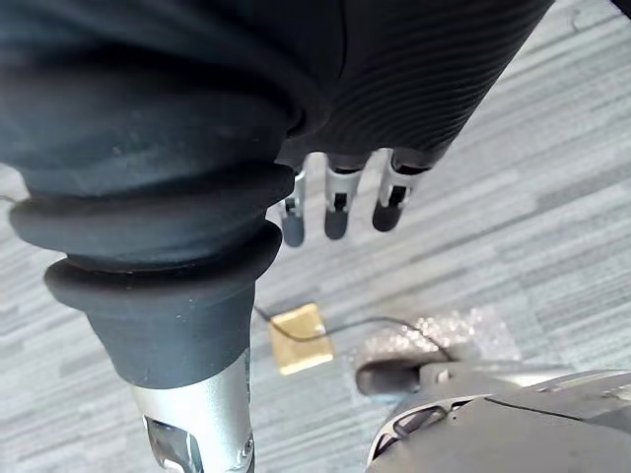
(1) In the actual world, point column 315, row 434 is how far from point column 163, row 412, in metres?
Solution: 0.601m
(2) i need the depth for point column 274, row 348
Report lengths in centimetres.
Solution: 62.0cm
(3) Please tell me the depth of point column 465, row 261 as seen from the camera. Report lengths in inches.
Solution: 23.1in
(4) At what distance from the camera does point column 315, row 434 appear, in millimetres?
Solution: 579mm
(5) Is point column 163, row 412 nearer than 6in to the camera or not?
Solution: yes
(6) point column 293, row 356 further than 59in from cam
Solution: no
